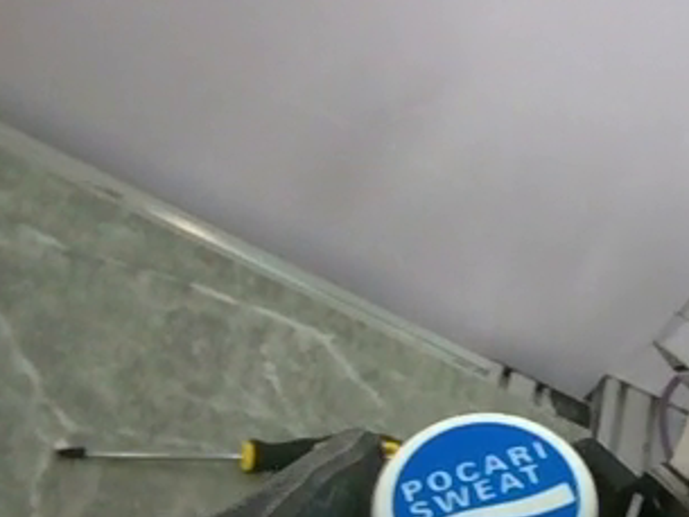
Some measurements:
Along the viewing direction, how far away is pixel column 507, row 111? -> Around 26.0 inches
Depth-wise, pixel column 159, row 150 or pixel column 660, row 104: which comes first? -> Pixel column 660, row 104
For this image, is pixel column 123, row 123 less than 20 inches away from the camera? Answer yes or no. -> No
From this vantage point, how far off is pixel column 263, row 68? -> Around 27.7 inches
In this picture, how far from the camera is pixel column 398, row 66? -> Around 26.3 inches
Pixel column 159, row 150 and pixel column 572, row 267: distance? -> Around 12.4 inches
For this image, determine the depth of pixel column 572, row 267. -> Around 28.3 inches
